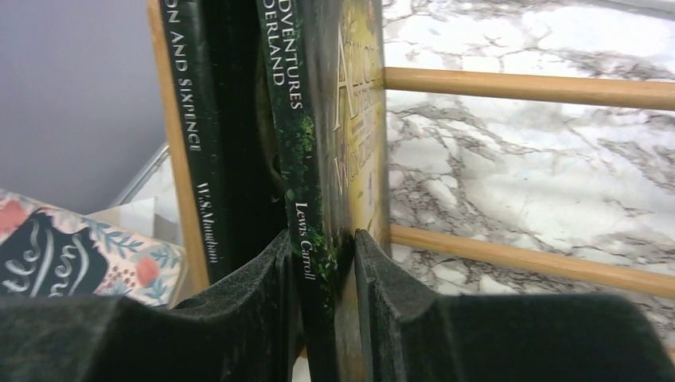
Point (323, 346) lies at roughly 12.3 cm from the camera.
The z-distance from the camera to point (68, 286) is 21.8 cm.
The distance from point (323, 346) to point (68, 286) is 19.3 cm.
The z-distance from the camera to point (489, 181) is 31.6 cm.
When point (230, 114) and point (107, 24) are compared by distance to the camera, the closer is point (230, 114).
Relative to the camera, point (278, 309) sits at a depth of 9.1 cm.
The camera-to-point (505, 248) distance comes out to 25.7 cm.
